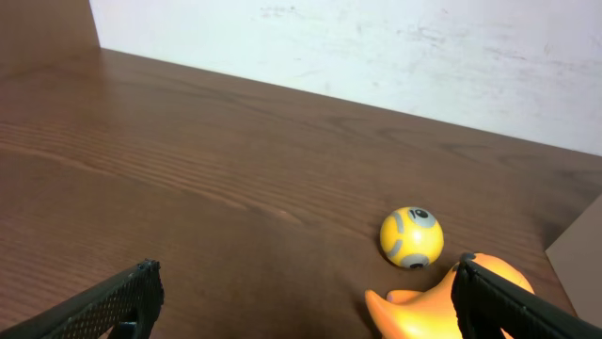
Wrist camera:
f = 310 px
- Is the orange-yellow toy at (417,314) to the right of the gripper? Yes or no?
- Yes.
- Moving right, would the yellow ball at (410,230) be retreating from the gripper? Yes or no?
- Yes.
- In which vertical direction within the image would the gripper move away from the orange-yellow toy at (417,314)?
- Up.
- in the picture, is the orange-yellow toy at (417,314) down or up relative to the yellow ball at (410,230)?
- Down.
